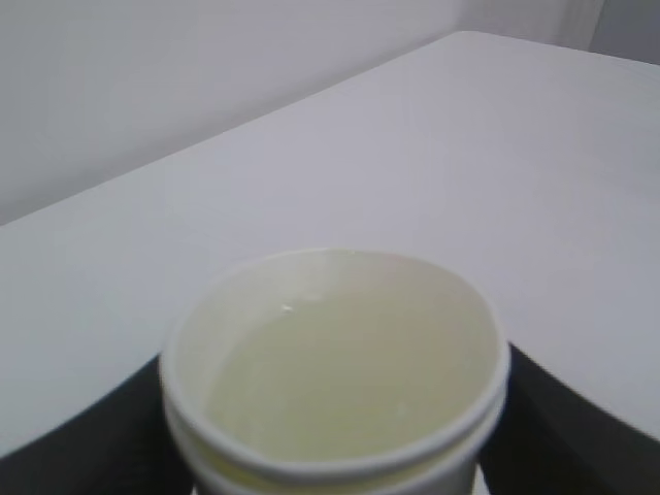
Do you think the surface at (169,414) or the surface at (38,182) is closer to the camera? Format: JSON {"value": "surface at (169,414)"}
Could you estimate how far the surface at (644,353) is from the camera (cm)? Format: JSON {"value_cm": 22.2}
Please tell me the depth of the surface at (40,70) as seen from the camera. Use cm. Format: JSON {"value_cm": 28.8}
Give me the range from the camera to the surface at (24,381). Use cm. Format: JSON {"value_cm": 19.7}
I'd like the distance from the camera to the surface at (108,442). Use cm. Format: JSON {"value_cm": 7.3}
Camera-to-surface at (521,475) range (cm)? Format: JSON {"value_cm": 8.8}
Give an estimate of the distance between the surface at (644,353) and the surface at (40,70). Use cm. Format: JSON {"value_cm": 33.8}
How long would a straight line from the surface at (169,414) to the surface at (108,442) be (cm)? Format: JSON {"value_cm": 1.8}
